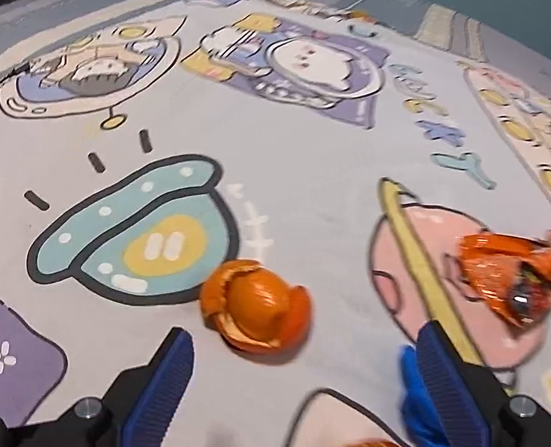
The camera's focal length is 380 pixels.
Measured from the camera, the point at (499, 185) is 13.5 in away.
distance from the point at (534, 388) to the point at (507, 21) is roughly 57.1 in
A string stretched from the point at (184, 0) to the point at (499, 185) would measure 23.4 in.
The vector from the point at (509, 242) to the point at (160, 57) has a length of 17.0 in.
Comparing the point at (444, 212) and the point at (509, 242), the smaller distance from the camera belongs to the point at (509, 242).
